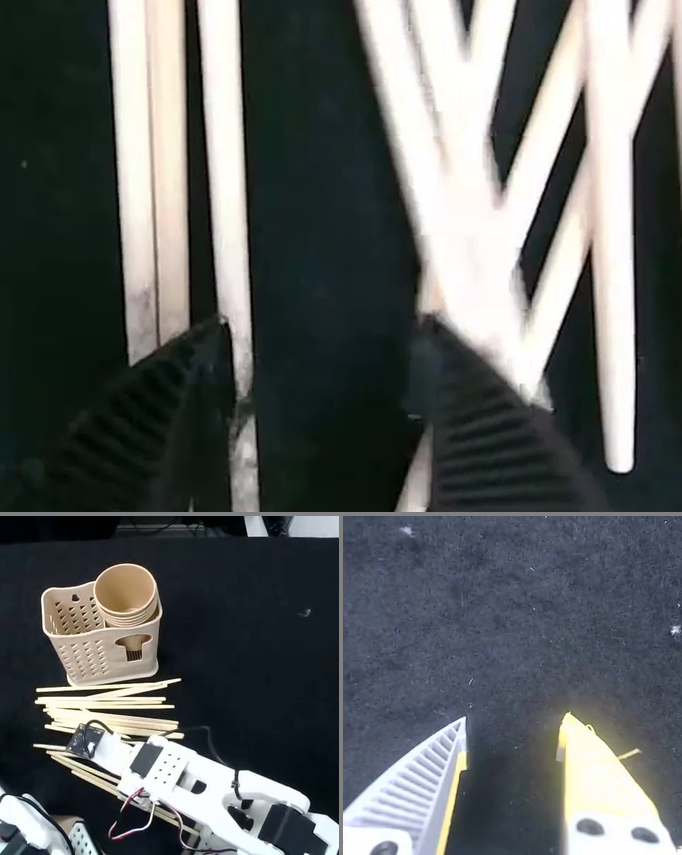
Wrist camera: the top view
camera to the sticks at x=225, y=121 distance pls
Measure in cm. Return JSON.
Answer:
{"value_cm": 11.2}
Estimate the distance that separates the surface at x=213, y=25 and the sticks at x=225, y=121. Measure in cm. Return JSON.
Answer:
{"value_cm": 1.5}
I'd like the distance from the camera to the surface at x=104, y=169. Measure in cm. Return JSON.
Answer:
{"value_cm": 11.5}
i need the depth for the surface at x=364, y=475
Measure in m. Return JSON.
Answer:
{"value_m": 0.144}
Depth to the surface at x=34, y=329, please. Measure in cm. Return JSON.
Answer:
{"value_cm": 12.7}
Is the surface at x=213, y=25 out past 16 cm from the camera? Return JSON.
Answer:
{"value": false}
